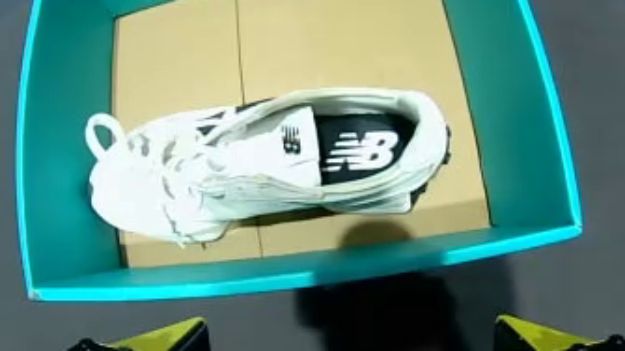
The white shoe is roughly 7.5cm across.
